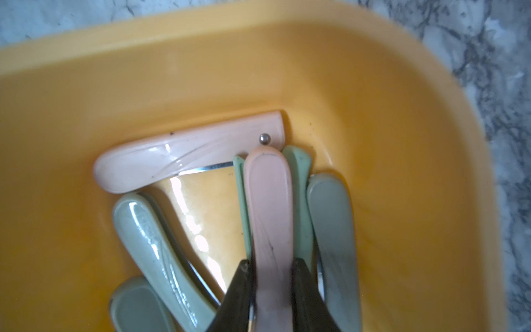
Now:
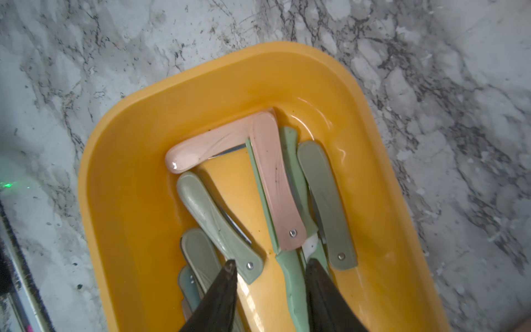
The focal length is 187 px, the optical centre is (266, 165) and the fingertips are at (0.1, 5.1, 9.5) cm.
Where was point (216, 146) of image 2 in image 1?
[184, 160]
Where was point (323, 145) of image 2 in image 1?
[346, 185]
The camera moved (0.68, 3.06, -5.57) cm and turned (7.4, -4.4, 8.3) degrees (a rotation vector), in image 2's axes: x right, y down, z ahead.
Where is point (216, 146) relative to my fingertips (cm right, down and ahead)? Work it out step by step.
Match in image 1: (184, 160)
Lens distortion: small
With the camera's turn undone = (184, 160) rotated by (-7.4, 4.4, -8.3) degrees = (202, 195)
Shift in y = 195 - 146 = 49 px
Pixels from centre = 195 - 165 = 30 px
Depth = (focal length × move down - pixels from centre × move ahead) / shift = (187 × 3.06 - 30 × (-5.57)) / 49 = (572.22 - (-167.1)) / 49 = 739.32 / 49 = 15.1 cm
Right of the camera = (x - centre x) × depth / focal length = (216 - 266) × 15.1 / 187 = -4.0 cm
Down from the camera = (y - centre y) × depth / focal length = (146 - 165) × 15.1 / 187 = -1.5 cm
From the fingertips = (right, down, depth) - fingertips = (-4.0, -1.5, 15.1) - (0.1, 5.1, 9.5) = (-4.1, -6.6, 5.6) cm
Between the fingers? no
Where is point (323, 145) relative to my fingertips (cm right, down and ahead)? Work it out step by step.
Match in image 1: (346, 185)
Lens distortion: small
With the camera's turn undone = (346, 185) rotated by (-7.4, 4.4, -8.3) degrees = (369, 197)
Shift in y = 197 - 145 = 52 px
Pixels from centre = 197 - 165 = 32 px
Depth = (focal length × move down - pixels from centre × move ahead) / shift = (187 × 3.06 - 32 × (-5.57)) / 52 = (572.22 - (-178.24)) / 52 = 750.46 / 52 = 14.4 cm
Right of the camera = (x - centre x) × depth / focal length = (323 - 266) × 14.4 / 187 = 4.4 cm
Down from the camera = (y - centre y) × depth / focal length = (145 - 165) × 14.4 / 187 = -1.5 cm
From the fingertips = (right, down, depth) - fingertips = (4.4, -1.5, 14.4) - (0.1, 5.1, 9.5) = (4.3, -6.6, 4.9) cm
Between the fingers? no
